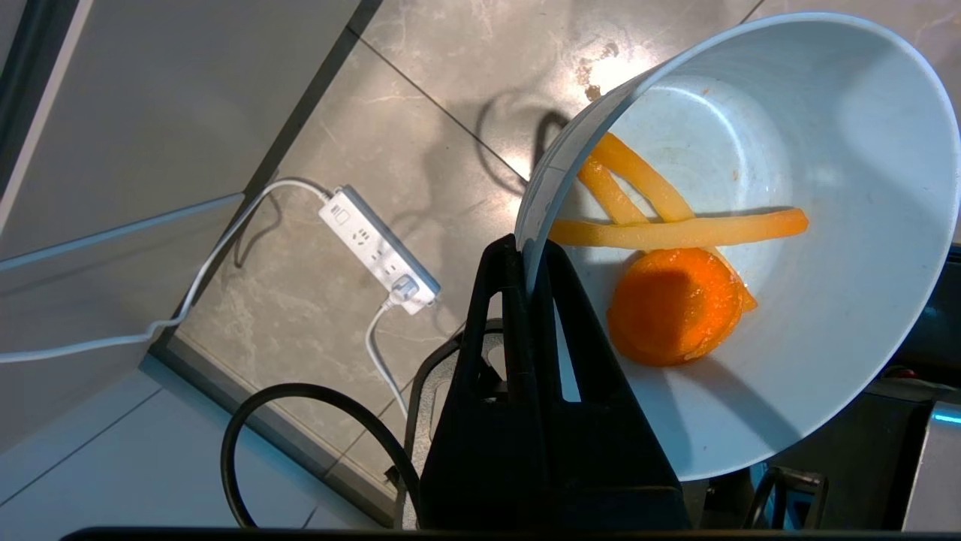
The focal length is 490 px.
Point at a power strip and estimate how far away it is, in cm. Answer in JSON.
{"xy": [358, 228], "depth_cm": 72.8}
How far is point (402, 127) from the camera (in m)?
0.70
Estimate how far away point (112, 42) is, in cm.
31.3
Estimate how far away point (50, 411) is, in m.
0.62
